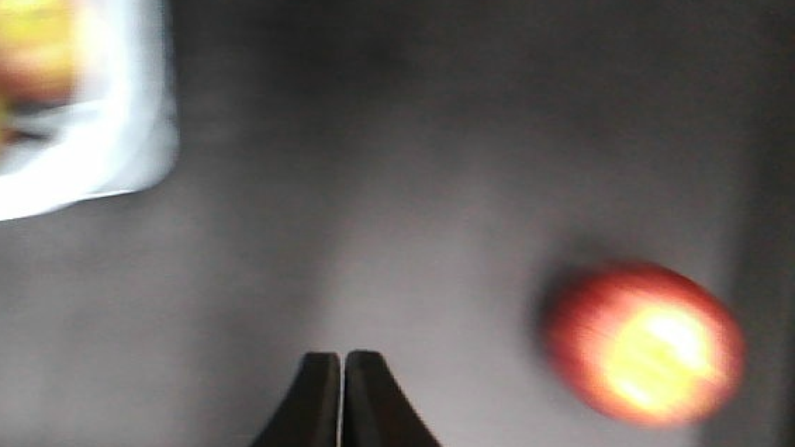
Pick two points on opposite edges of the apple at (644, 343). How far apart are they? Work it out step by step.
Real size ~ 7.2 cm
Endpoints: (609, 415), (679, 275)
Size in pixels = sqrt((679 - 609)**2 + (415 - 275)**2) = 157 px
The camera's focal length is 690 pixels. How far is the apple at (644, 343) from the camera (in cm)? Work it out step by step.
Distance = focal length * real size / size in pixels = 690 * 7.2 / 157 = 31.6 cm
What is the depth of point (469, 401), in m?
0.385
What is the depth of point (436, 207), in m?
0.395
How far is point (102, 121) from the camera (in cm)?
25.3
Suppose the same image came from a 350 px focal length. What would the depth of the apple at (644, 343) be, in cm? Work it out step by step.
Distance = focal length * real size / size in pixels = 350 * 7.2 / 157 = 16.1 cm
